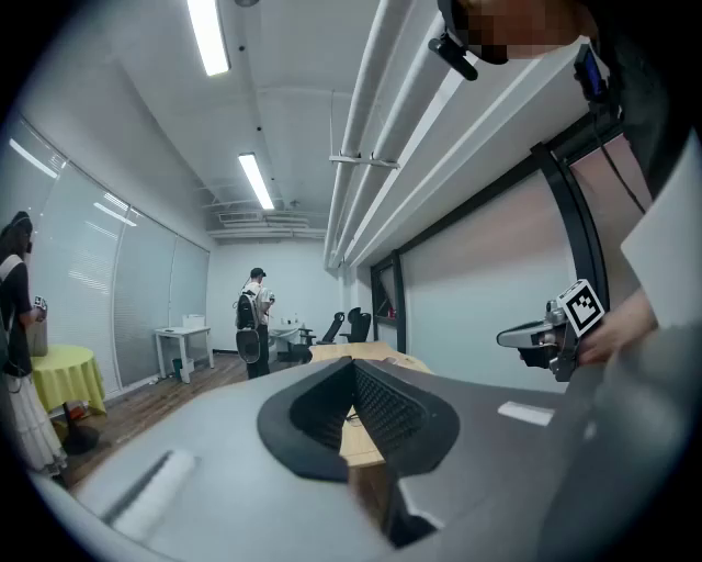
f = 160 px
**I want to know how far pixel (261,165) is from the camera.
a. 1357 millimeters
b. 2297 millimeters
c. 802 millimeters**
b

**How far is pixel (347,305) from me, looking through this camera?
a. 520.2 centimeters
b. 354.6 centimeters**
b

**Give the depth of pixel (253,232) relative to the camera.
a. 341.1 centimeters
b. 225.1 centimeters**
a

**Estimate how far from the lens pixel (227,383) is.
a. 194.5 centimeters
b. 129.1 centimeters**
a

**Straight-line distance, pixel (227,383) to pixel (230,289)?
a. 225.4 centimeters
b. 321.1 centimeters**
a

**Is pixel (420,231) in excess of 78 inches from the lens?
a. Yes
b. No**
b

